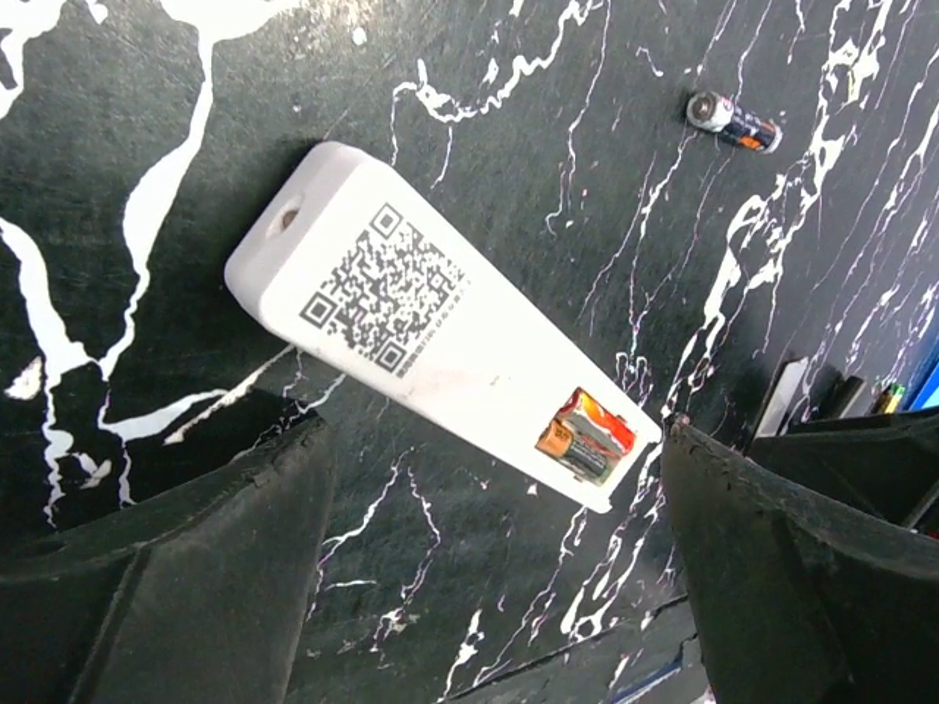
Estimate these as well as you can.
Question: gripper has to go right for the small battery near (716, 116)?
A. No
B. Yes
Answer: B

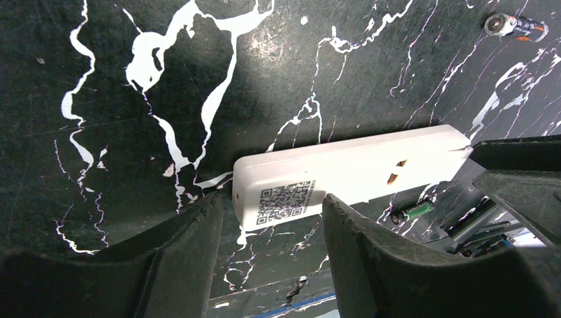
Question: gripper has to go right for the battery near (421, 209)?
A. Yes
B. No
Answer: A

